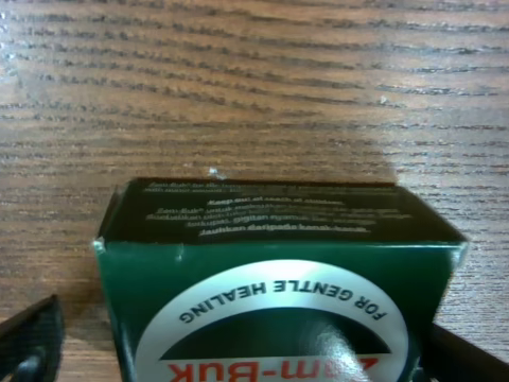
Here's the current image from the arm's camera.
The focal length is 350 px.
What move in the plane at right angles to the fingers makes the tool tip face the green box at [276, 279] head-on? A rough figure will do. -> right 9 millimetres, up 31 millimetres
